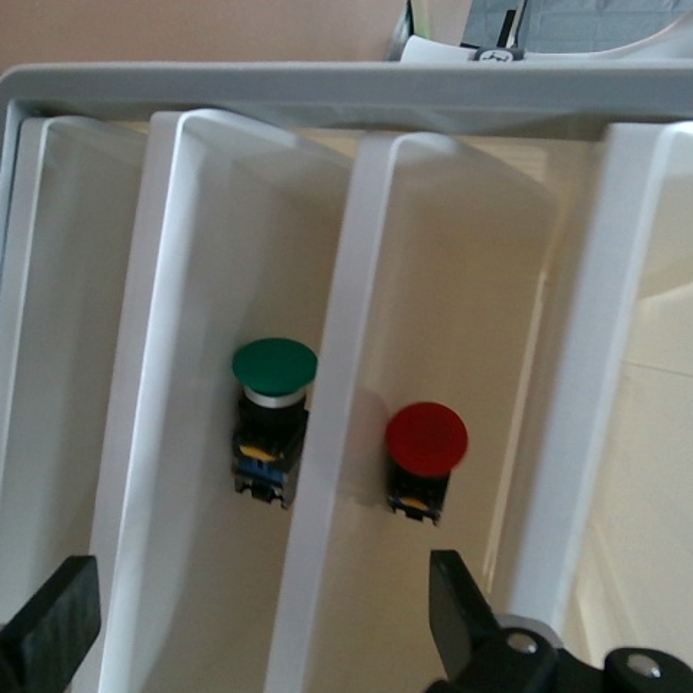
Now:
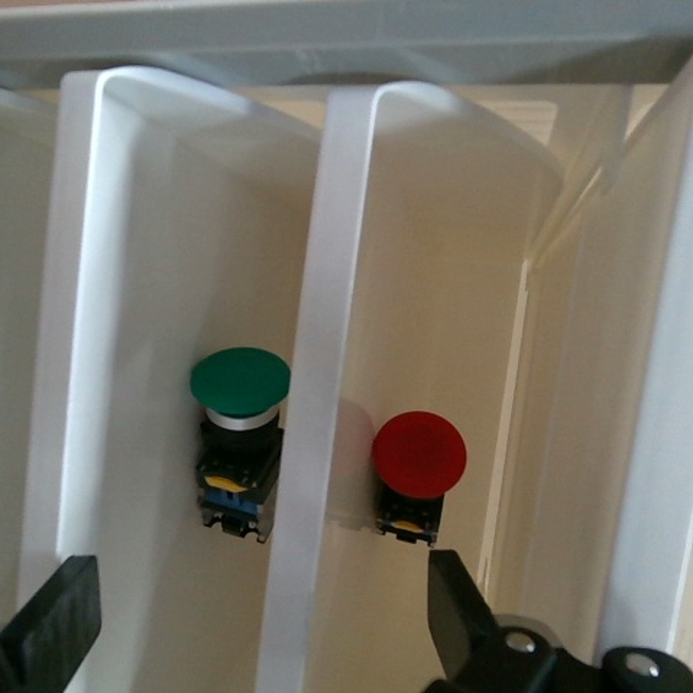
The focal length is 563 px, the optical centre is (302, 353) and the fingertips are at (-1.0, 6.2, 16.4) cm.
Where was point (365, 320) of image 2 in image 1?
[379, 323]
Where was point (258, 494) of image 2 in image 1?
[284, 463]
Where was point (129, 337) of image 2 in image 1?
[189, 323]
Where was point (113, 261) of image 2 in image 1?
[181, 262]
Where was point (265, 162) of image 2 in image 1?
[303, 185]
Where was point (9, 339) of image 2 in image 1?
[89, 323]
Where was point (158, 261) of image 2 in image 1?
[213, 263]
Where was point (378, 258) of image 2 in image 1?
[393, 272]
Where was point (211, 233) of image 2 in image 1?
[255, 242]
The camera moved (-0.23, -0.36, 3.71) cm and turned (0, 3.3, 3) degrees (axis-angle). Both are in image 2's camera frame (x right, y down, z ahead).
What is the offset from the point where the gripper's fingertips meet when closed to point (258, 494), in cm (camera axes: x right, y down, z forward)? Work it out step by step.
Match in image 1: (284, 463)
Lens distortion: small
With the camera's turn undone = (284, 463) rotated by (0, -3.3, -3) degrees = (257, 465)
Disparity in y = 465 - 494 = -29 px
Pixels from centre = 465 - 353 = 112 px
Depth = (focal length × move down - pixels from centre × move ahead) / disparity = (563 × (-0.36) - 112 × 3.71) / (-29) = (-202.68 - 415.52) / (-29) = -618.2 / (-29) = 21.3 cm
Right of the camera = (x - centre x) × depth / focal length = (258 - 302) × 21.3 / 563 = -1.7 cm
Down from the camera = (y - centre y) × depth / focal length = (494 - 353) × 21.3 / 563 = 5.3 cm
From the fingertips = (right, down, depth) - fingertips = (-1.7, 5.3, 21.3) - (-1.0, 6.2, 16.4) = (-0.7, -0.9, 4.9) cm
Between the fingers? no
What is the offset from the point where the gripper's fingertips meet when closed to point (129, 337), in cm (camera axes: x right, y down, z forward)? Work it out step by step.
Match in image 1: (189, 323)
Lens distortion: small
With the camera's turn undone = (189, 323) rotated by (0, -3.3, -3) degrees = (153, 329)
Disparity in x = 153 - 129 = 24 px
Pixels from centre = 153 - 302 = -149 px
Depth = (focal length × move right - pixels from centre × move ahead) / disparity = (563 × (-0.23) - (-149) × 3.71) / 24 = (-129.49 - (-552.79)) / 24 = 423.3 / 24 = 17.6 cm
Right of the camera = (x - centre x) × depth / focal length = (129 - 302) × 17.6 / 563 = -5.4 cm
Down from the camera = (y - centre y) × depth / focal length = (337 - 353) × 17.6 / 563 = -0.5 cm
From the fingertips = (right, down, depth) - fingertips = (-5.4, -0.5, 17.6) - (-1.0, 6.2, 16.4) = (-4.4, -6.7, 1.2) cm
Between the fingers? no
